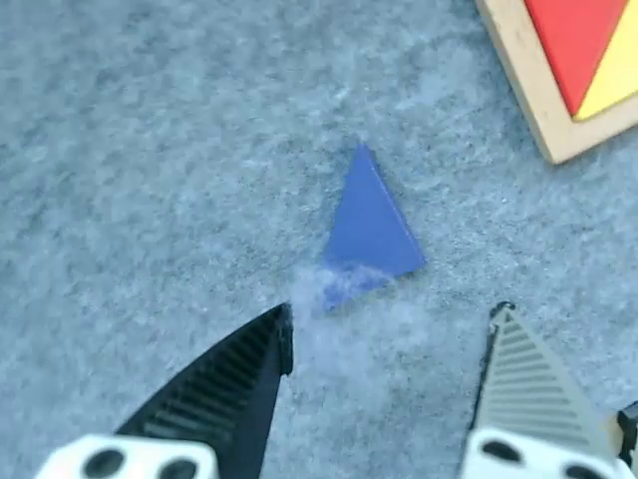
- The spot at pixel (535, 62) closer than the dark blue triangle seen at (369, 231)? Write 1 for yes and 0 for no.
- 1
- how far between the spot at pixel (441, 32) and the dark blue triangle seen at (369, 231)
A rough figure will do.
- 6 cm
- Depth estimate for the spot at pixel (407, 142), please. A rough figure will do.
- 15 cm
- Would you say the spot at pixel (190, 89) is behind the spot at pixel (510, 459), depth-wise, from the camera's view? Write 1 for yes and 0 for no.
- 1
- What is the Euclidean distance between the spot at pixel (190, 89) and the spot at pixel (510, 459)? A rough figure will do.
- 13 cm
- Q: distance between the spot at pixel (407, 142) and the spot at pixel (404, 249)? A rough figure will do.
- 4 cm
